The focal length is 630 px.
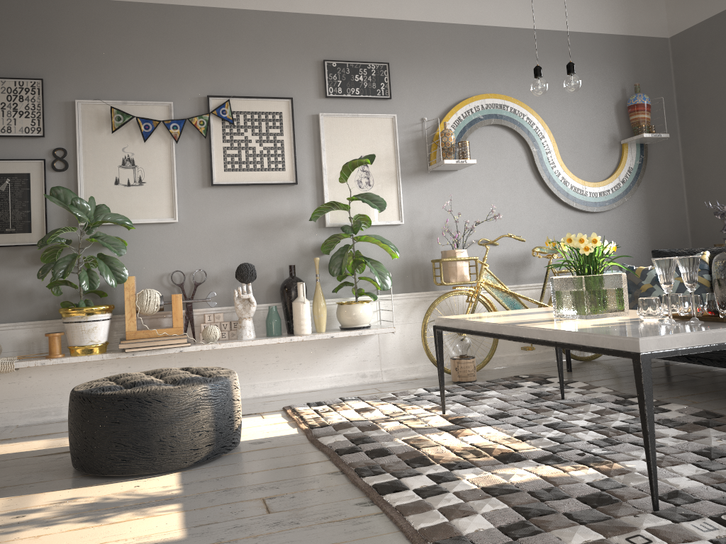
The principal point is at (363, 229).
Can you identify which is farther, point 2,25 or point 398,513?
point 2,25

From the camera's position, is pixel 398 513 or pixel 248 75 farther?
pixel 248 75

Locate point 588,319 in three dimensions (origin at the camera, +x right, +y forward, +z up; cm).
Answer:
(89, 248, -36)

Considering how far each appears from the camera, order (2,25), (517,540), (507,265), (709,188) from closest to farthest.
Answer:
(517,540), (2,25), (507,265), (709,188)

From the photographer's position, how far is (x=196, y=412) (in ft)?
8.39

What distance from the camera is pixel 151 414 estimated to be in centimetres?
248

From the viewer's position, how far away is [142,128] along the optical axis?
400cm

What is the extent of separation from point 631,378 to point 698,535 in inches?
95.2

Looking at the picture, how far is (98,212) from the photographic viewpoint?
12.0 ft

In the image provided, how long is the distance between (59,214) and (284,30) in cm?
193

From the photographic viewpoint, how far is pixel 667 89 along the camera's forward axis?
538 centimetres

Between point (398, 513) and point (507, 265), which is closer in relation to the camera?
point (398, 513)

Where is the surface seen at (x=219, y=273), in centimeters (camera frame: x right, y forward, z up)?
(-94, 411, -29)

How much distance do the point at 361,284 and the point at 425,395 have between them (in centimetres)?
101

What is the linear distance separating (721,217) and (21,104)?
12.4 feet

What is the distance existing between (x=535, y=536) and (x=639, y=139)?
408cm

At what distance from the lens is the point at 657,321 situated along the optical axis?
2227 mm

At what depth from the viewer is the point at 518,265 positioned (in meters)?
4.79

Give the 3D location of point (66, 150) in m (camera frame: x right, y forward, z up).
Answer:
(-1.84, 3.89, 0.49)

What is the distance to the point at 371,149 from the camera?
4.49 m

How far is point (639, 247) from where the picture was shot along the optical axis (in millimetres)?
5144

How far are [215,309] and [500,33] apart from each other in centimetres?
302

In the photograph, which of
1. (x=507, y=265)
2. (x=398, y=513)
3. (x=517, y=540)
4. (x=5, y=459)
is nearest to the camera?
(x=517, y=540)
